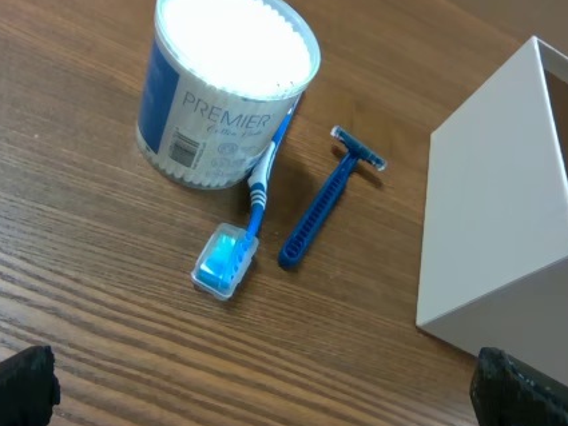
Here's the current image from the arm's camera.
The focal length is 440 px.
Tell me which of the point at (346, 142) and the point at (207, 28) sits nearer to the lens.
The point at (207, 28)
Please report the distance between the lens and the point at (114, 295). In cm, please.
19.3 cm
Is the point at (114, 207) more distant from the camera than 40 cm?
No
What's nearer the camera in this picture, the point at (537, 204) or the point at (36, 40)?
The point at (537, 204)
Find the depth of the point at (31, 241). In cm, please.
19.0 cm
Let me check the distance from the point at (114, 207) to the point at (346, 142). In cm, please.
15.7 cm
Please give distance of the point at (36, 40) from the point at (114, 295). In cm, please.
16.7 cm
How far apart, point to point, are the point at (207, 28) and the point at (31, 241) in cm?
12.5 cm
